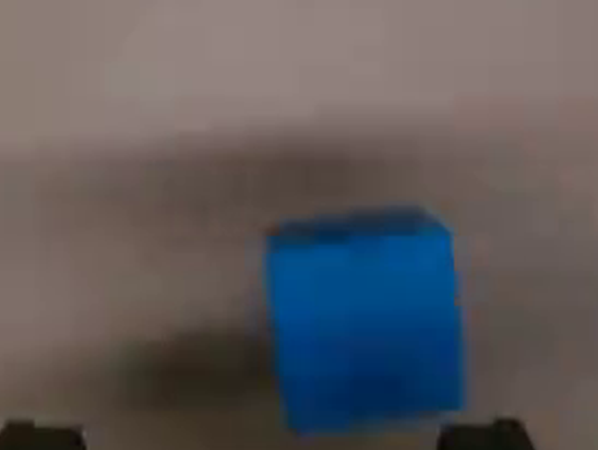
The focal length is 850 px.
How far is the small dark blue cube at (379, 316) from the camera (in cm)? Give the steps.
Physical size ≈ 4.8 cm
Edges: (274, 330), (456, 307)
Apparent size = √((456 − 274)² + (330 − 307)²) = 183 px
Distance from the camera = focal length × physical size ÷ apparent size = 850 × 4.8 ÷ 183 = 22.3 cm
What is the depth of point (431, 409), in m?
0.221
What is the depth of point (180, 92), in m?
0.262
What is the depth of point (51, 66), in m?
0.260
